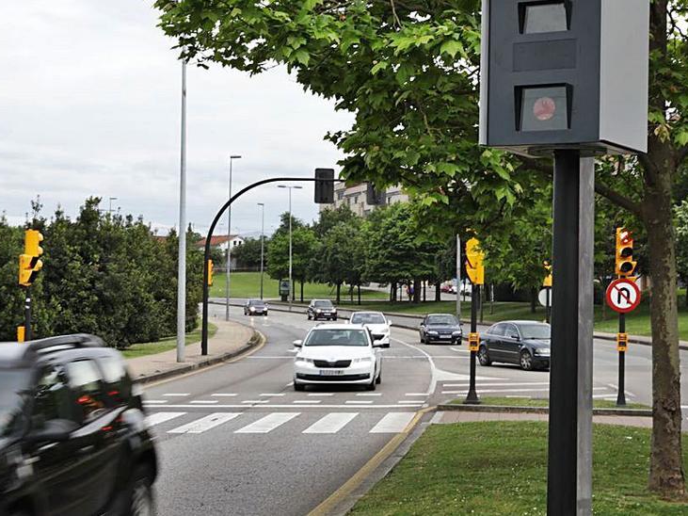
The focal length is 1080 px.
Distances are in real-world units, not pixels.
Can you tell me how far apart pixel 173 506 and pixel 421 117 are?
446 centimetres

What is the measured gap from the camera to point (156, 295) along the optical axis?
53101mm

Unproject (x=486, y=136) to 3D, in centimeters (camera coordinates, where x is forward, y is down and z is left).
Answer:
(503, -57, -66)

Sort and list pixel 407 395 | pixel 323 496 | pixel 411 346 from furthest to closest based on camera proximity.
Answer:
1. pixel 411 346
2. pixel 407 395
3. pixel 323 496

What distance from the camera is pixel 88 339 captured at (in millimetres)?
8667

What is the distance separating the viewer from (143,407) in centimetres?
927

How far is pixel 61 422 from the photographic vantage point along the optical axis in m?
7.41

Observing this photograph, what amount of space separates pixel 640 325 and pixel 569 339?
215 feet

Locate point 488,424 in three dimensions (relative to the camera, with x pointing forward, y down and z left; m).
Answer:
(16.66, 2.57, -2.24)

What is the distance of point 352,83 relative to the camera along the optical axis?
9.46 meters

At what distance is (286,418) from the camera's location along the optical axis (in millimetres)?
19201

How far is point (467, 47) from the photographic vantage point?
27.4 feet

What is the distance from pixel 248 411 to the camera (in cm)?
2042

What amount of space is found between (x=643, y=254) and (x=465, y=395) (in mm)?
48887

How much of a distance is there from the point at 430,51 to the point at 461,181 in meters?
2.06

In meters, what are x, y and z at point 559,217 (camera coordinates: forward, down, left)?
(5.05, -0.19, -1.01)

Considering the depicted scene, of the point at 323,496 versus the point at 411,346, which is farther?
the point at 411,346

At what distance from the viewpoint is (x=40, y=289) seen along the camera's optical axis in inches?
1417

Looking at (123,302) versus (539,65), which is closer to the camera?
(539,65)

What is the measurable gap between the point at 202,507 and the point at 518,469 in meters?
3.53

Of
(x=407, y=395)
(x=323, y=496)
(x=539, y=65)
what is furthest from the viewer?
(x=407, y=395)

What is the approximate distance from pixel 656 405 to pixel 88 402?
5577 millimetres

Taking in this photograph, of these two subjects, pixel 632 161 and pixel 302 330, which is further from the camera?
pixel 302 330
